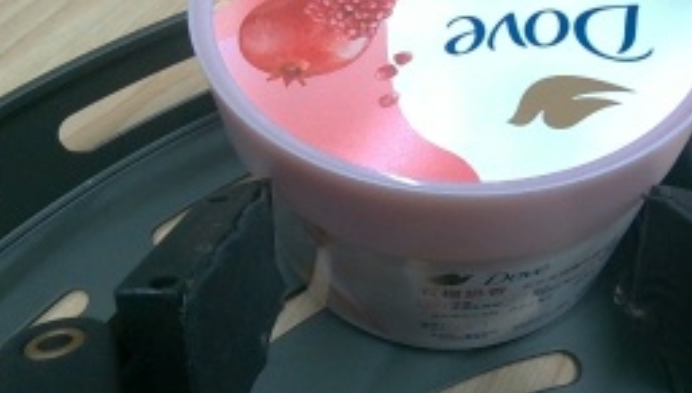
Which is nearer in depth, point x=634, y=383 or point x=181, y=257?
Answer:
point x=181, y=257
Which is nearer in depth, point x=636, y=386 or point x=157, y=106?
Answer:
point x=636, y=386
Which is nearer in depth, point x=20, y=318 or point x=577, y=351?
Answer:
point x=577, y=351
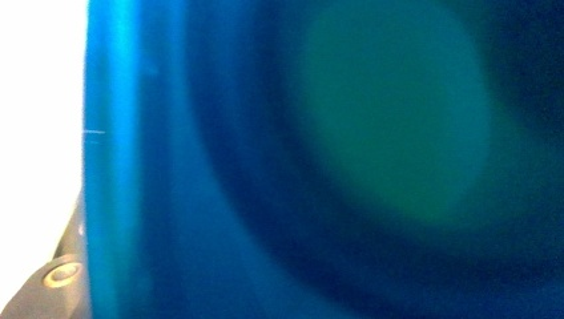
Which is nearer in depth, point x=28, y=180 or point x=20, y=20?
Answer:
point x=28, y=180
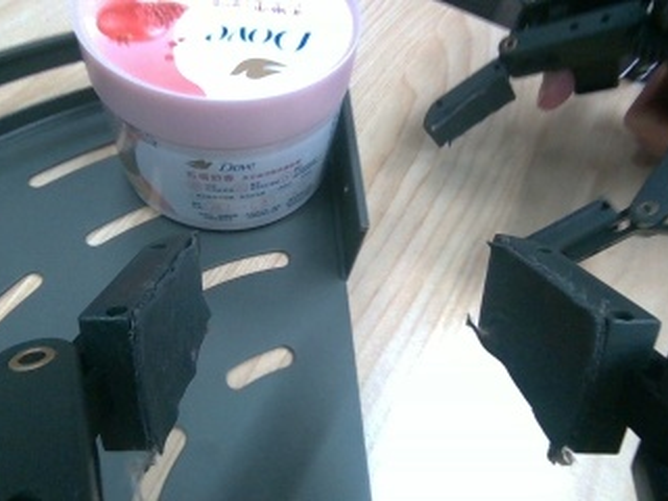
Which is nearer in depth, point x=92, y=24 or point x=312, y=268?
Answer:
point x=92, y=24
